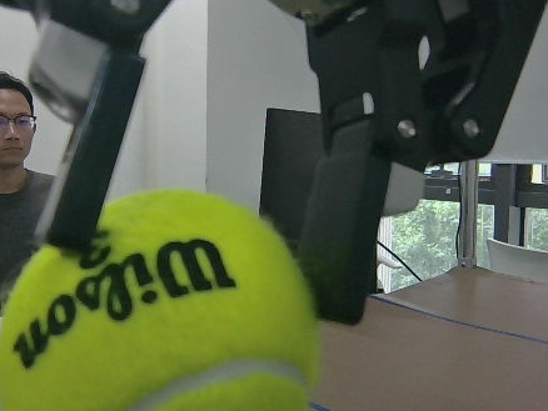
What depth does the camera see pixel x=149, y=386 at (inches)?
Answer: 3.6 in
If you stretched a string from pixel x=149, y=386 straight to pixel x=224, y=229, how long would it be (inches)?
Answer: 1.2 in
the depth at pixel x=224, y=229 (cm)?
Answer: 10.7 cm
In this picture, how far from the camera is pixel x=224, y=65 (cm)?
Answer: 241.1 cm
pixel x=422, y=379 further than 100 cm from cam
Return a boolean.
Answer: false
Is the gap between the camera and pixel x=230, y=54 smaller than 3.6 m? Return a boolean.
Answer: true
